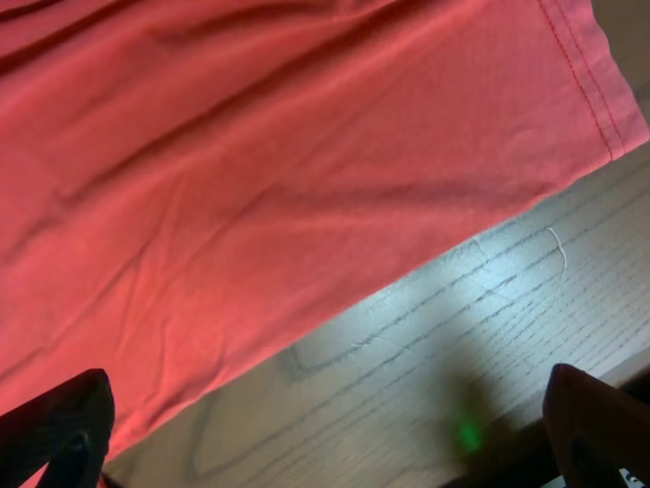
The depth of point [103, 170] is 0.241 m.
The image puts point [72, 132] at a depth of 0.232 m.
The z-distance from the camera to point [178, 335] is 0.288 m.
Between point [6, 21] and point [159, 420], the one lying at greater depth is point [159, 420].
The distance from the camera to point [488, 117] is 0.222 m.
Point [77, 347] has a depth from the camera of 0.295 m.
